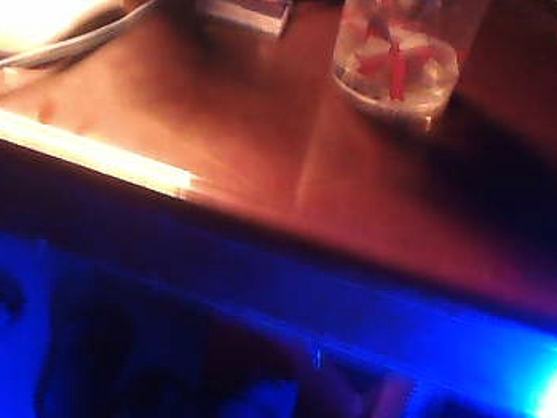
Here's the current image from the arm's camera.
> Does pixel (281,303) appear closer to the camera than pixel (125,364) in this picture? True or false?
True.
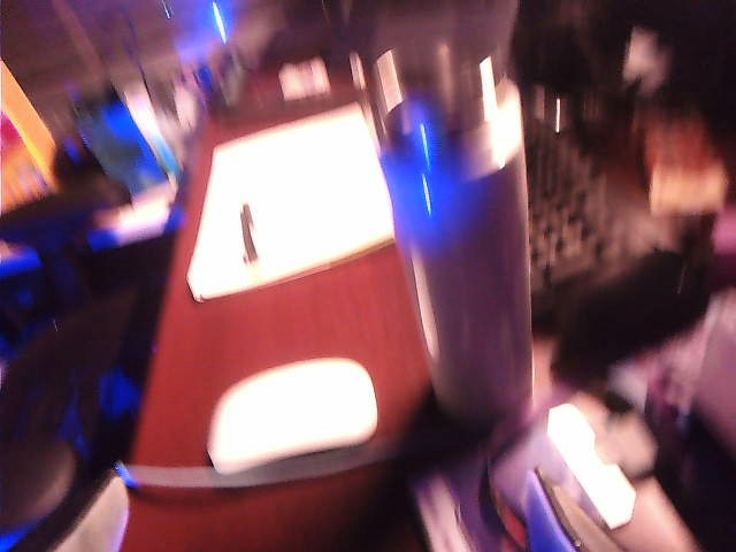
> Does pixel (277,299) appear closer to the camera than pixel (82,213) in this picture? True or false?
True.
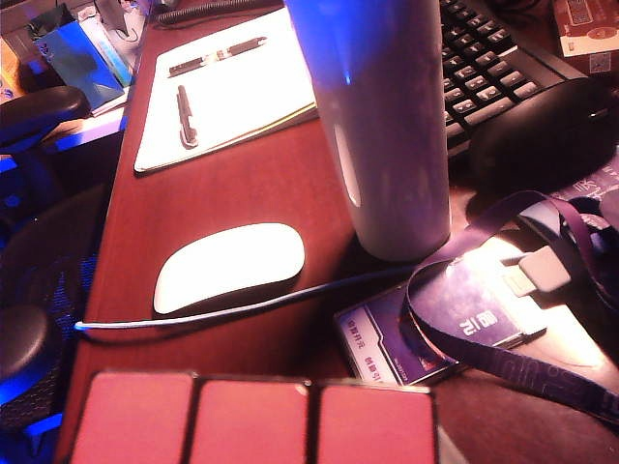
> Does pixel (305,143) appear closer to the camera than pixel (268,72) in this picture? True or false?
True.
